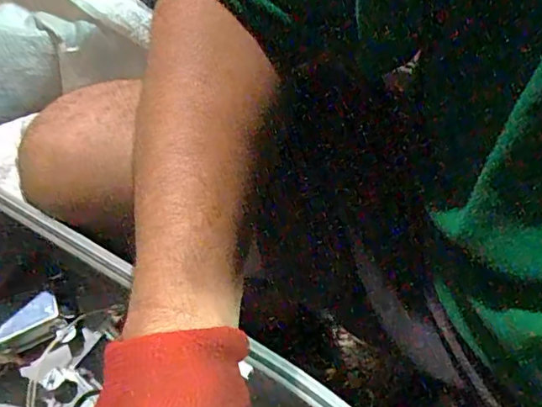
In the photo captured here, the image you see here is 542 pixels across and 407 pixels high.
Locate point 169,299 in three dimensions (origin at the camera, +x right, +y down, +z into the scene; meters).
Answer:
(-0.043, 0.041, 0.216)

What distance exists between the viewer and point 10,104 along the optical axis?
631 millimetres

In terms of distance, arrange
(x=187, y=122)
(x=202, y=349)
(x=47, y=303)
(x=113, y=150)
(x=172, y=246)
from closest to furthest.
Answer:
(x=202, y=349)
(x=172, y=246)
(x=187, y=122)
(x=113, y=150)
(x=47, y=303)

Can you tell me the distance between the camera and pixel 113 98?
36.1 cm

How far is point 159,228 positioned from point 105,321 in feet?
0.732

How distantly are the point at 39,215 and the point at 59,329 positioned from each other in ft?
0.381

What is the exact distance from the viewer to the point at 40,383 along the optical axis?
1.342ft

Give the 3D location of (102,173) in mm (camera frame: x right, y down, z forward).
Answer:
(-112, -20, 342)

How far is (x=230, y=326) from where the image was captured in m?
0.220

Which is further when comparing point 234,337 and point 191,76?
point 191,76

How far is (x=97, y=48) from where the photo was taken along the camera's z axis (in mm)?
575

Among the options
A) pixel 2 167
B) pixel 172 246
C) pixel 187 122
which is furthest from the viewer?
pixel 2 167

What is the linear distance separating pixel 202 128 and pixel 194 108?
0.013 m

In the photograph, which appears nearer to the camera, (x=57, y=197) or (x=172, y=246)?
(x=172, y=246)

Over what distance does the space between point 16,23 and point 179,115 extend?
15.91 inches

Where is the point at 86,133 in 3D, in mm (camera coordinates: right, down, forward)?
(-122, -46, 339)

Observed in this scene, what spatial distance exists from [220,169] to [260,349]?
0.112m

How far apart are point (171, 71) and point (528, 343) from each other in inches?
11.67

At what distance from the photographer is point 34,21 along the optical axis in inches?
21.99

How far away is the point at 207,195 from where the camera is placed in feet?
0.819

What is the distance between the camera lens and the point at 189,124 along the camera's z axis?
0.882 ft

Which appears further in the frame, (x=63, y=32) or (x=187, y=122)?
(x=63, y=32)

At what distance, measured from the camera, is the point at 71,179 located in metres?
0.344
